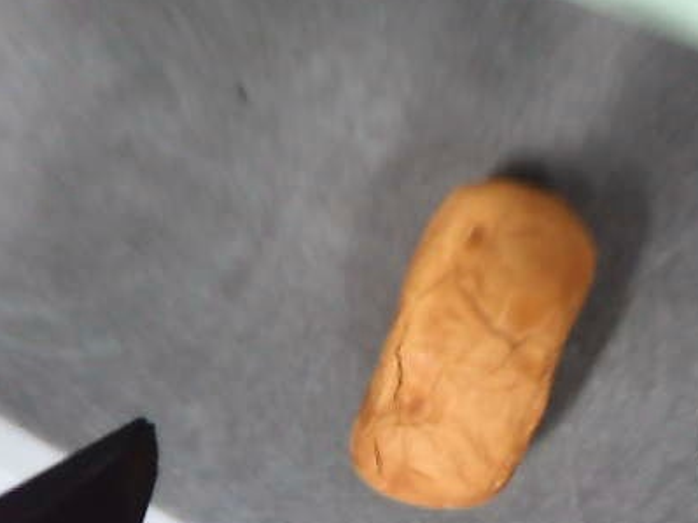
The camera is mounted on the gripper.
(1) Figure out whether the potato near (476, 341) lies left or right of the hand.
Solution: right
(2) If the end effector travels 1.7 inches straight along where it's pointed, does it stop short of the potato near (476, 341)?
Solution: yes
